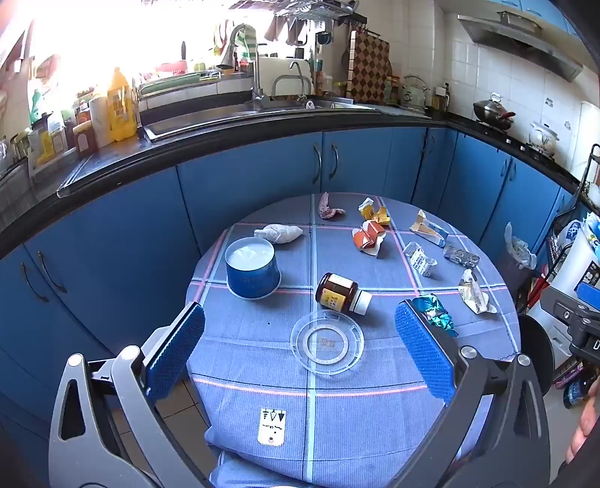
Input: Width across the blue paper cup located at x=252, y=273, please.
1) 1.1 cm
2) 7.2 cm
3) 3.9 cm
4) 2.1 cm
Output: 2
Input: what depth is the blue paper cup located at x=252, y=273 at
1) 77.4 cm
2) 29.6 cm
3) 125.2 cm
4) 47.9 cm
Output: 2
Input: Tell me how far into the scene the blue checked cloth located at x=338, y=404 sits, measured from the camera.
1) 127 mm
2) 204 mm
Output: 2
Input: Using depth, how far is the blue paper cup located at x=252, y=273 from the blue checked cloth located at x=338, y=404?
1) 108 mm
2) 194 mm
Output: 2
